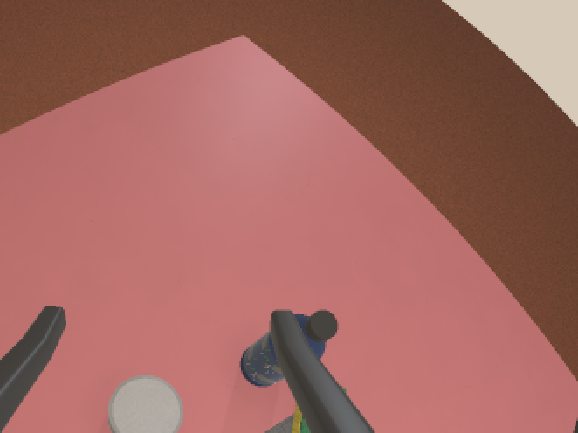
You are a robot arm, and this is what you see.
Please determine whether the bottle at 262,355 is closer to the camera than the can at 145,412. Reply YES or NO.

NO

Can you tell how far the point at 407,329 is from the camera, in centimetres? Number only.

66.9

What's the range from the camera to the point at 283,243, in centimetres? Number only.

66.3

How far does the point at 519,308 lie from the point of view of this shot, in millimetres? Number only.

804

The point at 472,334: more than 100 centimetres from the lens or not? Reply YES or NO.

NO

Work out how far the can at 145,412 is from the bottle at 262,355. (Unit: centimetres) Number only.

15.0

